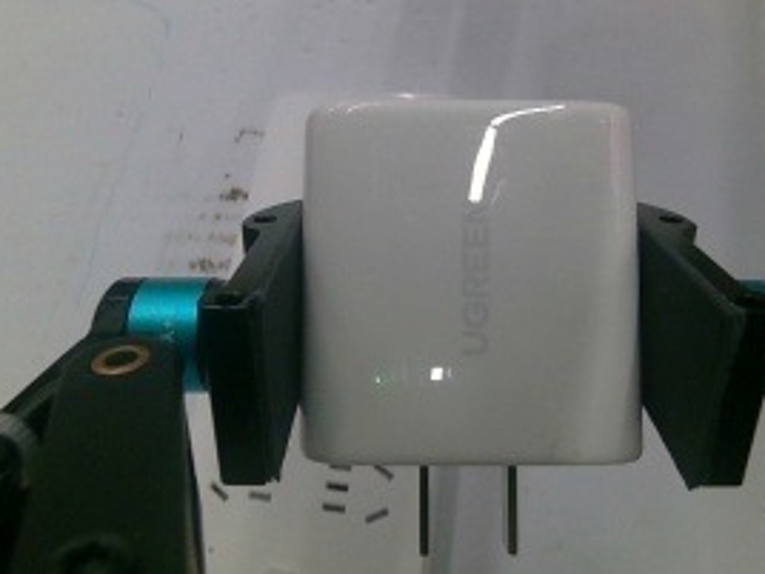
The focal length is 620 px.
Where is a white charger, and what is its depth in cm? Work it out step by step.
Position in the image: (469, 201)
Edge pixels: (472, 104), (472, 464)
Span in pixels = 464 - 104 = 360 px
Physical span ~ 5.3 cm
Depth = focal length * physical span / span in pixels = 620 * 5.3 / 360 = 9.1 cm
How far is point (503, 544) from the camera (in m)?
0.212
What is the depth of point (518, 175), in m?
0.092
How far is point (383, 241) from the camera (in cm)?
9.3
